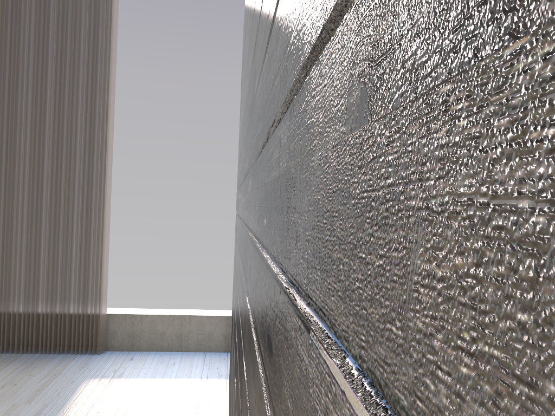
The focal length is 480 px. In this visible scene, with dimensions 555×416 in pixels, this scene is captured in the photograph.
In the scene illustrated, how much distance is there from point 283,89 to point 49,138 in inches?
127

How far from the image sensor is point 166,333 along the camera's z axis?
3.38m

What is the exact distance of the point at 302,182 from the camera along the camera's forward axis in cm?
27

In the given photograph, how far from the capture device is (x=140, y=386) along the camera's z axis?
8.97 feet

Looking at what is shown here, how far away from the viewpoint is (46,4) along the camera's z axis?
10.5 ft

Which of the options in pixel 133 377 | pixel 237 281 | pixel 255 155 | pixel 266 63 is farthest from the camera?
pixel 133 377

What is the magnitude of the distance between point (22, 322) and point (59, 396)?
89cm

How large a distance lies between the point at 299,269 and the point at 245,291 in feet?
2.50

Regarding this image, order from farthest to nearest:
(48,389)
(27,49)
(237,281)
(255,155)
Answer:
(27,49) → (48,389) → (237,281) → (255,155)

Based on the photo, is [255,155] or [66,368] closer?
[255,155]

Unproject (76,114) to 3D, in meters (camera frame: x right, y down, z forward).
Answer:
(-1.35, -0.63, 3.23)

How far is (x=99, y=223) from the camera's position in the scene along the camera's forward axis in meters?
3.26

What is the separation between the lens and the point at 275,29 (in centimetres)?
50

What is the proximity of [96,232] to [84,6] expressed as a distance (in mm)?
1523

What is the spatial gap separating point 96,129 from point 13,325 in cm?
143

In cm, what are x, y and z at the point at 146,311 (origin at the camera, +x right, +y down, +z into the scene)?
(-94, 74, 347)

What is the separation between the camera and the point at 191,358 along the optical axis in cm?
326

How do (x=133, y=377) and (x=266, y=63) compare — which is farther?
(x=133, y=377)

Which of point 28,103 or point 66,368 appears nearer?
point 66,368

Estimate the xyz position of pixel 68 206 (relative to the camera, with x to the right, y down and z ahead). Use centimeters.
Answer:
(-141, -1, 324)

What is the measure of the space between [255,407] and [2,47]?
3.43 meters

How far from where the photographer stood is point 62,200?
128 inches

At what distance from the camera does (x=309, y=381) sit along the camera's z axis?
221mm
